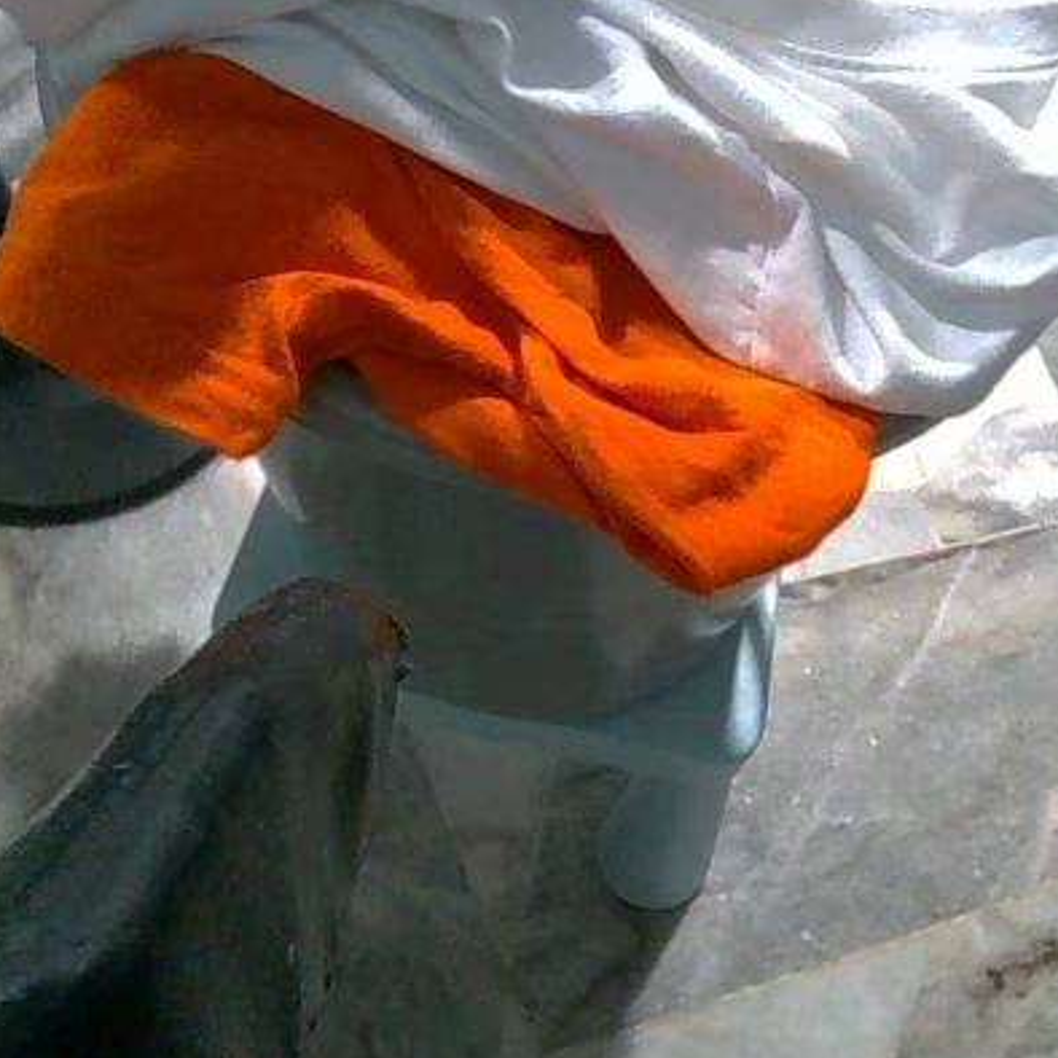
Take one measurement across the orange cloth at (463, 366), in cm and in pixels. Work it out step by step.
Real span ≈ 20.3 cm
Edges: (34, 167), (823, 533)
Span in pixels = √((823 - 34)² + (533 - 167)²) = 870 px
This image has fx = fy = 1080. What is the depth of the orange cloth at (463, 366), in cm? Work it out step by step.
Depth = focal length × real span / span in pixels = 1080 × 20.3 / 870 = 25.2 cm
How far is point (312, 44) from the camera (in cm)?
24.7
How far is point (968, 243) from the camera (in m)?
0.27
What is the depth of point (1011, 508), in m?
1.00
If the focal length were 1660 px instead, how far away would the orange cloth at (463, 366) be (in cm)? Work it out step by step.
Depth = focal length × real span / span in pixels = 1660 × 20.3 / 870 = 38.7 cm
